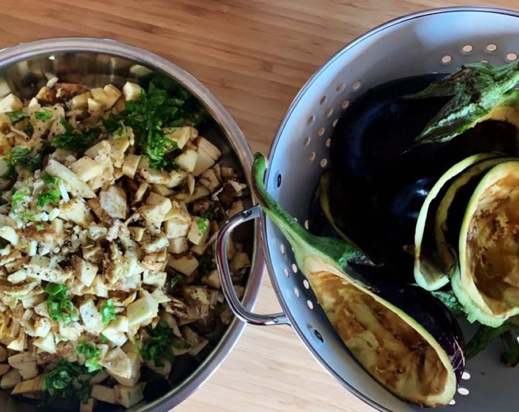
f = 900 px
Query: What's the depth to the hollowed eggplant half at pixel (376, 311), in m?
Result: 0.647 m.
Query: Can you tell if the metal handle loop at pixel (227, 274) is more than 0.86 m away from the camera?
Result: No.
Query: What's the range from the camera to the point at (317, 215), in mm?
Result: 699 mm.
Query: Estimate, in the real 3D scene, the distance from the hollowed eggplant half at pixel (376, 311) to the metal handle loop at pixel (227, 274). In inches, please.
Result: 4.4 in.
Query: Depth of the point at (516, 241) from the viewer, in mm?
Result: 634 mm.
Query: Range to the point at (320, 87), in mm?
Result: 637 mm.
